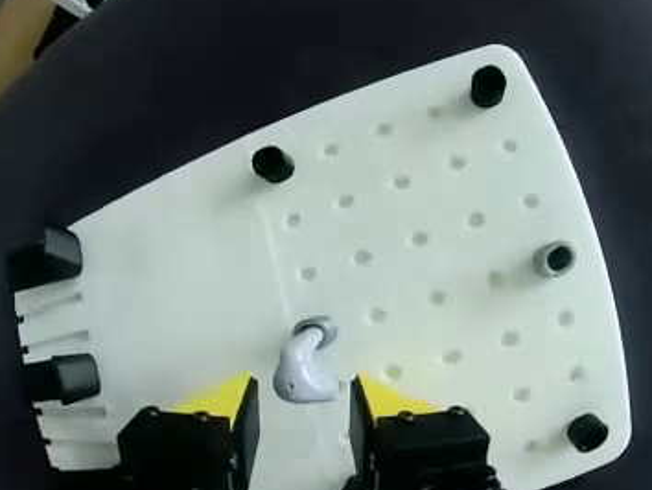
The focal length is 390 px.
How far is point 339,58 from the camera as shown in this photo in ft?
0.490

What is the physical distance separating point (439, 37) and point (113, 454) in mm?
249

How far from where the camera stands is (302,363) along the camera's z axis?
10.4 centimetres

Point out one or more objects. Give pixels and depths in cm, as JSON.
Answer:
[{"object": "white earbud", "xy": [308, 360], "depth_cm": 10.6}]

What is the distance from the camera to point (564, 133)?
0.394ft

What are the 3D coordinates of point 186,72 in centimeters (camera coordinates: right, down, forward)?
(-6.9, -8.6, 17.3)

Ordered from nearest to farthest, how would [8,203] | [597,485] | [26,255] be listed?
[597,485] → [26,255] → [8,203]

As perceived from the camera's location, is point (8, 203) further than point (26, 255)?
Yes

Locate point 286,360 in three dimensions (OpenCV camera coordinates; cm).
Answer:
(-1.1, 3.2, 10.4)

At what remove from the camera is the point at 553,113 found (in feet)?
0.401

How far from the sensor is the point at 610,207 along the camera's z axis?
11.3 cm

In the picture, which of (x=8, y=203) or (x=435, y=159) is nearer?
(x=435, y=159)

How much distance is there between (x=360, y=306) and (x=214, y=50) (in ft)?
0.458

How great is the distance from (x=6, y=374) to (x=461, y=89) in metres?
0.330

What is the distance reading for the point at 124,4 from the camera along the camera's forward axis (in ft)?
0.663

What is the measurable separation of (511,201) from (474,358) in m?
0.053

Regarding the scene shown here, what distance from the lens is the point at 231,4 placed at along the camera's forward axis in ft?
0.561

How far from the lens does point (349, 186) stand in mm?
137
